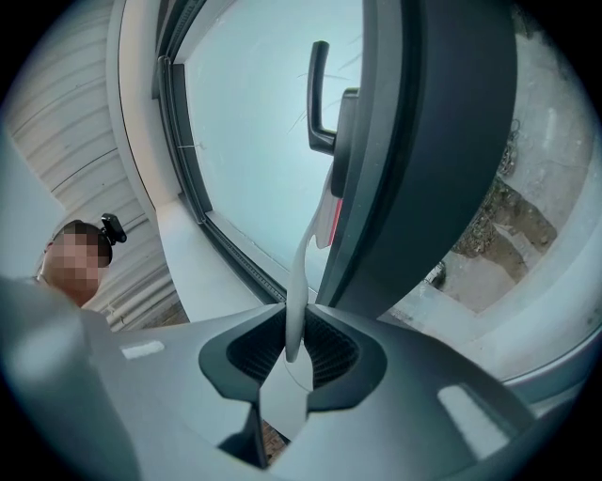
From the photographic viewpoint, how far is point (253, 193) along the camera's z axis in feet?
1.159

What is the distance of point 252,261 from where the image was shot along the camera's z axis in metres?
0.486

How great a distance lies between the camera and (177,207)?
89.1 centimetres

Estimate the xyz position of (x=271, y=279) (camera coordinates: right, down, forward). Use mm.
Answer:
(-100, 142, 433)

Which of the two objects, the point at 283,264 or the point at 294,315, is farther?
the point at 283,264

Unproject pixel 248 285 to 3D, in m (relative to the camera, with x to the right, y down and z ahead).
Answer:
(-0.195, 0.181, 0.477)

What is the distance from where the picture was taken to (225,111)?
0.857 ft

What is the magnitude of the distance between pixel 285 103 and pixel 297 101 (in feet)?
0.081

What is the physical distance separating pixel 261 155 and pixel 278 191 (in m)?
0.083

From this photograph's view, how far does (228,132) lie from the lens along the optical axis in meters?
0.296

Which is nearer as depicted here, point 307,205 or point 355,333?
point 355,333

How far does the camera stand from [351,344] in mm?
60

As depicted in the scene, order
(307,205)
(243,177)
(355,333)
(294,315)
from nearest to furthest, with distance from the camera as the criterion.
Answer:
(355,333) < (294,315) < (307,205) < (243,177)

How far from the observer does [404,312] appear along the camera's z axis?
328 mm

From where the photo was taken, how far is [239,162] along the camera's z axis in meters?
0.325

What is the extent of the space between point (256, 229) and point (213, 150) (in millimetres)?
311

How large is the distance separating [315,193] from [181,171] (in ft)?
2.177

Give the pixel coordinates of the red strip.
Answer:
(337, 212)
